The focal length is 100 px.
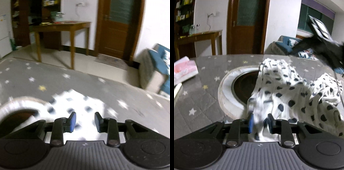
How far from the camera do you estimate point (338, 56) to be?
0.205 metres

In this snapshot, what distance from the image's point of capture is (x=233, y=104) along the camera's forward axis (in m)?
0.244

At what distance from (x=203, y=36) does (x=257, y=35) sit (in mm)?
1358

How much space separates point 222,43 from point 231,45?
26.5cm

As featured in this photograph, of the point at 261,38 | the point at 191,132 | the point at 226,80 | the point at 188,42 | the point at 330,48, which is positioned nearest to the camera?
the point at 191,132

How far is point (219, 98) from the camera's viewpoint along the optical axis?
0.253 meters

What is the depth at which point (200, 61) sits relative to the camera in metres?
0.467

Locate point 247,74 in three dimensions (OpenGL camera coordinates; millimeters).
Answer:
(-43, 40, -378)

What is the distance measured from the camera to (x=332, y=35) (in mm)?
2615

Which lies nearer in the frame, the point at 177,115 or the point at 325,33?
the point at 177,115

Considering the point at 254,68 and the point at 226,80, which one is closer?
the point at 226,80

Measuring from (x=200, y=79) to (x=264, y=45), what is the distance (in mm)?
2066

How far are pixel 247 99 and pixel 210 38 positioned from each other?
1360 mm

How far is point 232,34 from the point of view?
1.992m

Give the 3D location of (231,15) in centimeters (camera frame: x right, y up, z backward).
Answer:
(-58.7, 148.5, -160.1)

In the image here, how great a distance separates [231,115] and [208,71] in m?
0.261

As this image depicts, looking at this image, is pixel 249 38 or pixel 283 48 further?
pixel 249 38

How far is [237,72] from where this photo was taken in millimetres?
385

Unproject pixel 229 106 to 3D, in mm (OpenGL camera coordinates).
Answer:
(-76, -54, -236)

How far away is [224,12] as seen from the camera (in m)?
1.542

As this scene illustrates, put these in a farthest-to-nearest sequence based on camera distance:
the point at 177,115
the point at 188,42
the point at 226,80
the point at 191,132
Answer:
the point at 188,42 > the point at 226,80 > the point at 177,115 > the point at 191,132

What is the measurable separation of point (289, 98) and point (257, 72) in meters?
0.192

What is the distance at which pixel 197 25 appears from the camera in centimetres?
132.3
